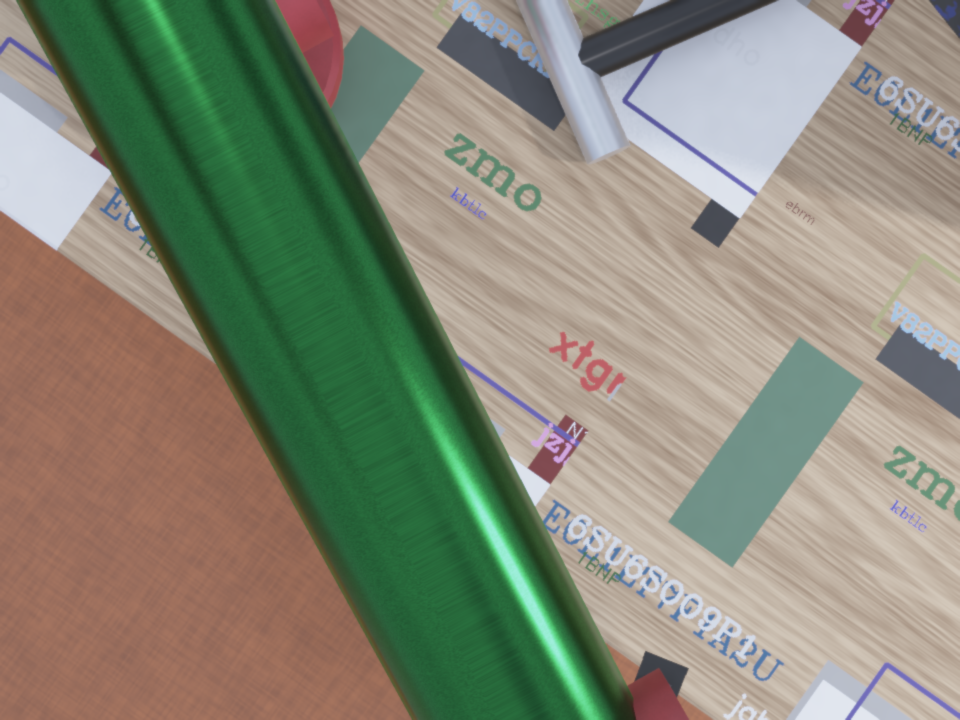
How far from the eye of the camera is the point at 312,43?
1058 mm

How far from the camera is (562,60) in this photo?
47.54 inches

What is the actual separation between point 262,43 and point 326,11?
50.3 cm

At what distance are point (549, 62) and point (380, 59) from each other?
0.326ft

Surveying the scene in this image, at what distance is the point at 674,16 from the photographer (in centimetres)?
120.9

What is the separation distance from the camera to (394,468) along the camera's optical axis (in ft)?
2.407

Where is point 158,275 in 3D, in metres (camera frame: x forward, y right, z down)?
(1.231, -0.185, -0.049)

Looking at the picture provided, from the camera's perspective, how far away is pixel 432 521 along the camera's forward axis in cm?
74.0

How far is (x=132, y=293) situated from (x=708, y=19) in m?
0.365

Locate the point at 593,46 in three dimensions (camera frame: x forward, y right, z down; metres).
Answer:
(1.209, 0.064, -0.177)

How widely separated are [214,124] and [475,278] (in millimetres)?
542

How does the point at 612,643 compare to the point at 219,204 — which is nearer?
the point at 219,204

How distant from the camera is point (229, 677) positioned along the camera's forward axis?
2.069 meters

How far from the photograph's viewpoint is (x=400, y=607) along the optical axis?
75.2 centimetres

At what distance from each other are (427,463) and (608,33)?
1.741 ft

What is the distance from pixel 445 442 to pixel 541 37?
51.8cm

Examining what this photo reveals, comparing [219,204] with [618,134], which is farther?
[618,134]

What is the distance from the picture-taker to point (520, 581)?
75.7cm

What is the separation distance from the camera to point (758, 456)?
122.8 cm

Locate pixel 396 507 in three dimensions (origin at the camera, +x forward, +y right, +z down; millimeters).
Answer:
(737, -29, 51)

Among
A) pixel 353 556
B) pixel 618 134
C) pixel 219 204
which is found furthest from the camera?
pixel 618 134

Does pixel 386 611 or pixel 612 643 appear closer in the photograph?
pixel 386 611

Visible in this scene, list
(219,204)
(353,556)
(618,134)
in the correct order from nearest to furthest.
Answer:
(219,204) < (353,556) < (618,134)
